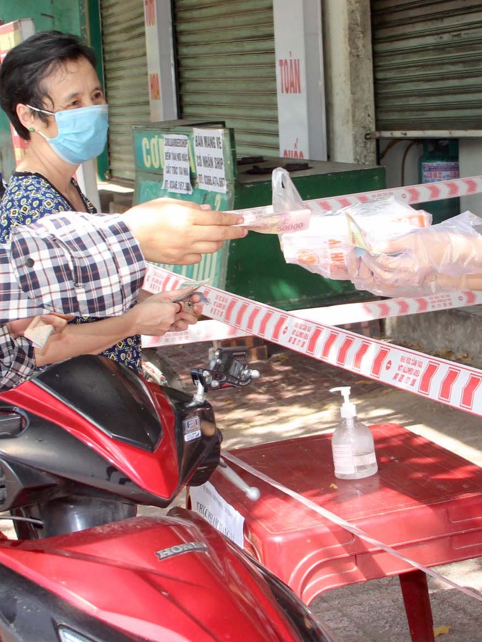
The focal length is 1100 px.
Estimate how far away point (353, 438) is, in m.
2.883
